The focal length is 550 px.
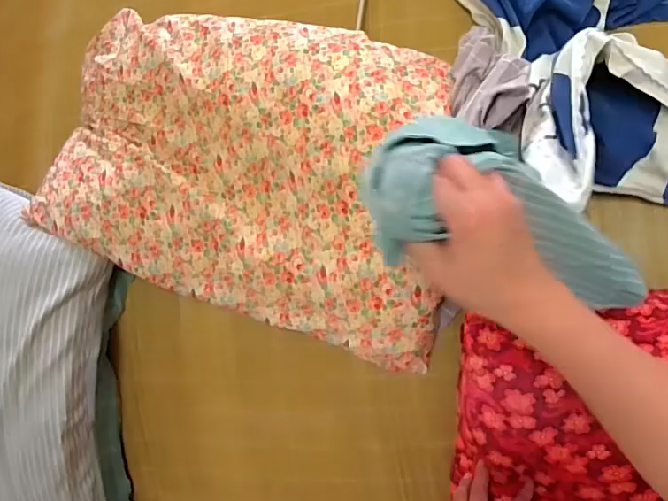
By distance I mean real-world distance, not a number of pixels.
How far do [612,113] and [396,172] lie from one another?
0.386 m

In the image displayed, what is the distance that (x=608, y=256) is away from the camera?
46.0cm

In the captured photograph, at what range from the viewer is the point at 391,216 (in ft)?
1.166

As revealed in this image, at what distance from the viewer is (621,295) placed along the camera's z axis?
0.474m

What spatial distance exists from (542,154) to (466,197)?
212mm

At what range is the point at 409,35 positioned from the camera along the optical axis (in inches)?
29.02

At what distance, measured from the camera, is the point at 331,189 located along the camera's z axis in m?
0.642

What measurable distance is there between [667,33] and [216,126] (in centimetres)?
64.2

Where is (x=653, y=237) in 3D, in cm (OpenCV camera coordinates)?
(41.7, -1.0, 63.1)

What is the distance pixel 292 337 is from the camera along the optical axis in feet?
2.453

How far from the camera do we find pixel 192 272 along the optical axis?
29.17 inches

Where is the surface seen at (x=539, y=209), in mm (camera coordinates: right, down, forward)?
(176, -35, 444)

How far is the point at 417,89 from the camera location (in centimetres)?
63.6

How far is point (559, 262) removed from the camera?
459 mm

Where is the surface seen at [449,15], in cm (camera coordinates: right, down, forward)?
(15.3, -33.9, 72.6)
